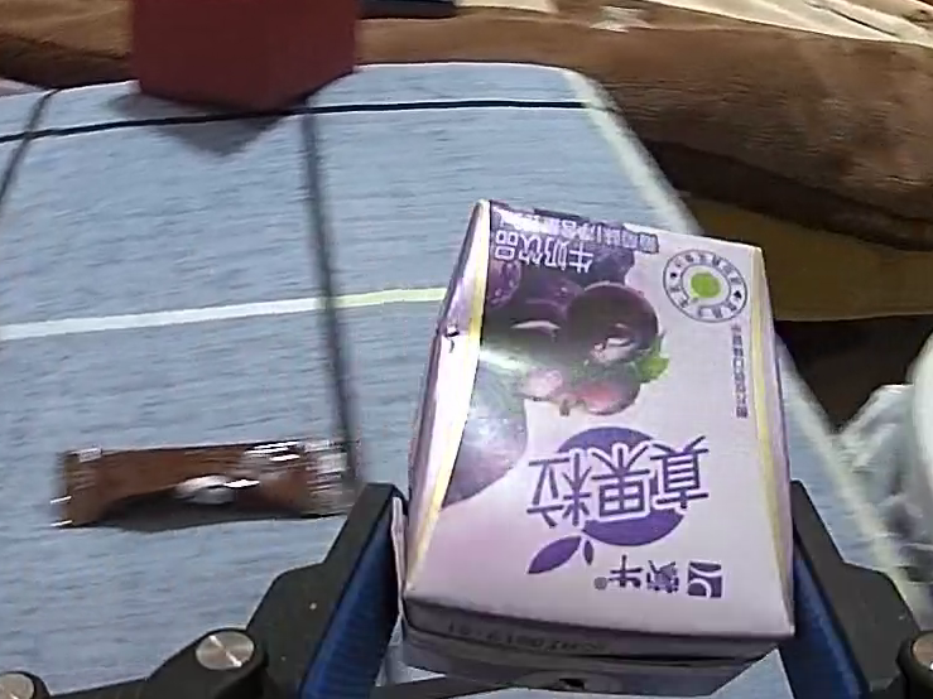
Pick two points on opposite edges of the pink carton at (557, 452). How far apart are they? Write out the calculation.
Physical size ≈ 5.0 cm
Opposite edges: (417, 429), (788, 490)
Apparent size = √((788 - 417)² + (490 - 429)²) = 376 px
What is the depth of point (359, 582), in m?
0.090
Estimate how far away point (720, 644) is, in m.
0.087
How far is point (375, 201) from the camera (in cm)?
33.7
